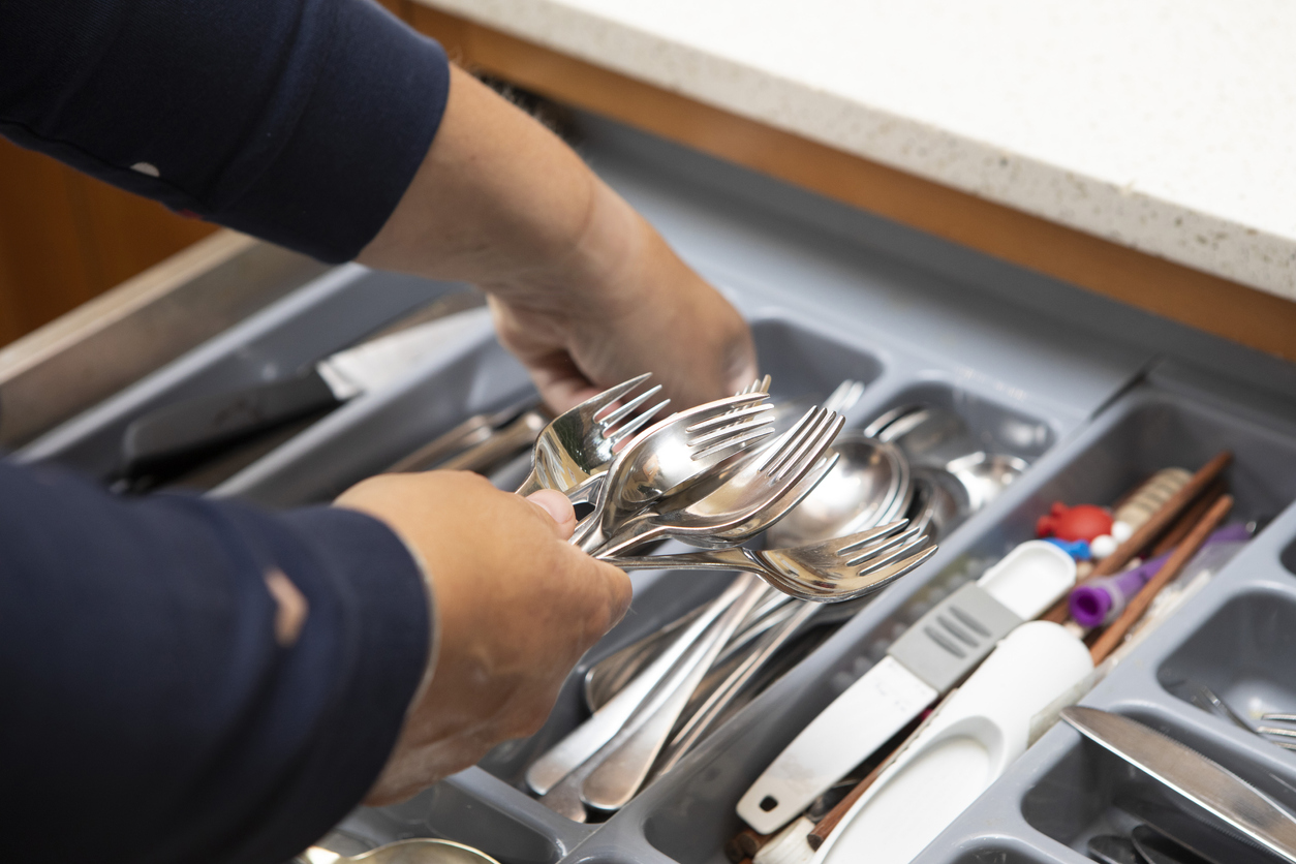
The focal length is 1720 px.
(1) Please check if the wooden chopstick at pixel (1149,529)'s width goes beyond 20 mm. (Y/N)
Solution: N
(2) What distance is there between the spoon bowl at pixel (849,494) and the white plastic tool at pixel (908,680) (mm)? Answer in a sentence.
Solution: The white plastic tool at pixel (908,680) lies at a distance from the spoon bowl at pixel (849,494) of about 93 mm.
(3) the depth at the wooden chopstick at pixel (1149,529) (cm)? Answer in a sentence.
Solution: Relative to the camera, the wooden chopstick at pixel (1149,529) sits at a depth of 64.7 cm.
